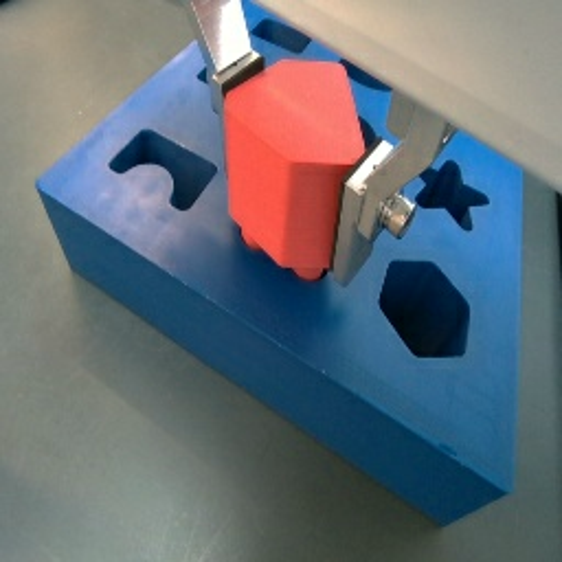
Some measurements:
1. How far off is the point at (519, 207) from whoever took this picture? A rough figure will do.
~19 centimetres
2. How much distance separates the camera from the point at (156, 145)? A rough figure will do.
~20 centimetres
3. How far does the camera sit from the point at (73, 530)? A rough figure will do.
~14 centimetres
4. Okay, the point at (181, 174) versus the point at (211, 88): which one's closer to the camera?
the point at (211, 88)
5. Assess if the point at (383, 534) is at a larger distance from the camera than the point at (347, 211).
yes
